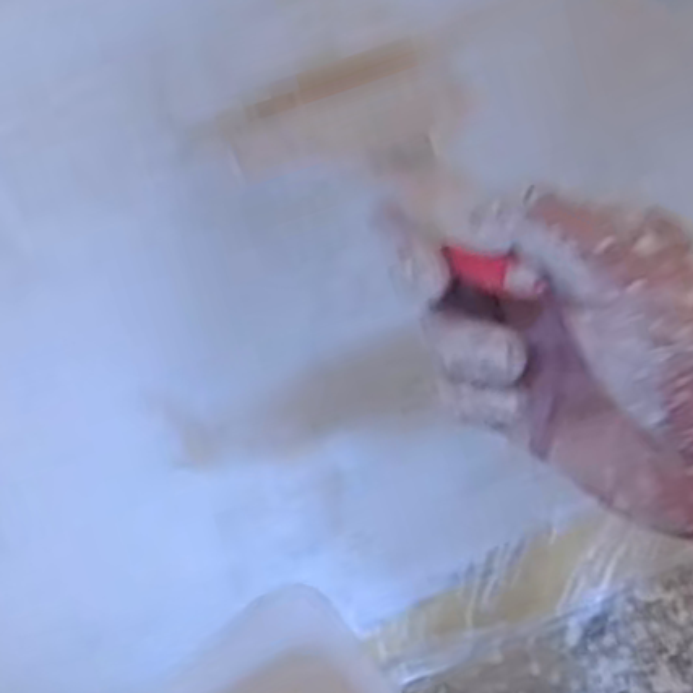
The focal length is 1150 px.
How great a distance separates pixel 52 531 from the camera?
0.700 metres

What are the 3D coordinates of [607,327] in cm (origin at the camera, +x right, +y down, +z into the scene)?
(6.8, -0.5, 29.7)

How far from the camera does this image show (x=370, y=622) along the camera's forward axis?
112.8 cm

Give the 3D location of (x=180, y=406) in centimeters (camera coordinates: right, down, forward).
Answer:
(-9.3, 3.3, 64.3)

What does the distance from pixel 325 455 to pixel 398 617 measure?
0.454 metres

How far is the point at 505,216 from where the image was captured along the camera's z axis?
0.307 metres

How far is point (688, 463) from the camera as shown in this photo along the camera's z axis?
31.1 cm

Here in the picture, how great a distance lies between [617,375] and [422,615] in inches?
38.32

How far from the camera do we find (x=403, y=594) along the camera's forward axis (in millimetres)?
1141

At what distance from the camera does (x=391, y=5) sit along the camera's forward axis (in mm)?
1193

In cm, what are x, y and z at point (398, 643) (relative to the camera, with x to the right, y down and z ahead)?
(5.5, 31.2, 121.1)

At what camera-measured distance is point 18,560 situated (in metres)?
0.716

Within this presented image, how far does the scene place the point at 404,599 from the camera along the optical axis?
3.776ft

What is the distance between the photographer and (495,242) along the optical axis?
0.310m

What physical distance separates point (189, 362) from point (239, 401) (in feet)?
0.122

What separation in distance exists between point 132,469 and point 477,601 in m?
0.650
